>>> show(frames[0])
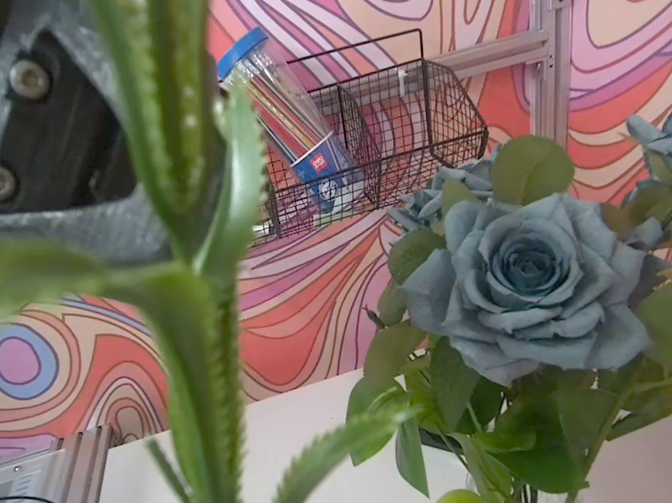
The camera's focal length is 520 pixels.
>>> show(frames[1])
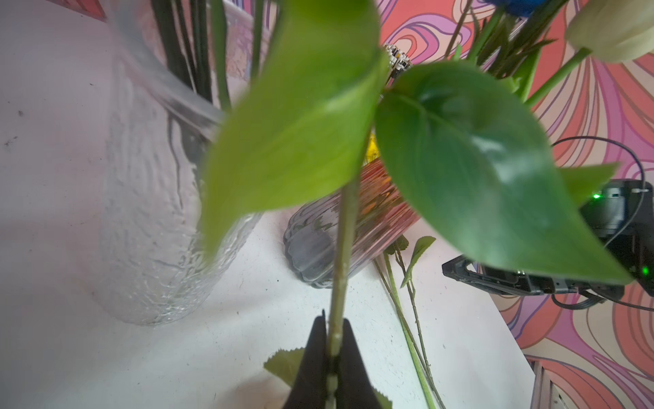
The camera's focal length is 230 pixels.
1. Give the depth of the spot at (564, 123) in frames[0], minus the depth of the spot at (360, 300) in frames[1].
46.1 centimeters.
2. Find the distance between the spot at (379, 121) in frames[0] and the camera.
70.5 centimeters.
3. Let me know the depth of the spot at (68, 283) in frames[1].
16.2 centimeters.
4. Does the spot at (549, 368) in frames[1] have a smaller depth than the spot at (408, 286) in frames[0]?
Nope.
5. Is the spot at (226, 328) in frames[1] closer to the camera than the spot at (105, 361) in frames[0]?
Yep.
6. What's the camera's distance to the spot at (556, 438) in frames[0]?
28.8 centimeters.
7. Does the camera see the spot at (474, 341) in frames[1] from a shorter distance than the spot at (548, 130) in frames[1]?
Yep.
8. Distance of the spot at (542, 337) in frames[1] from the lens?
57.7 centimeters.
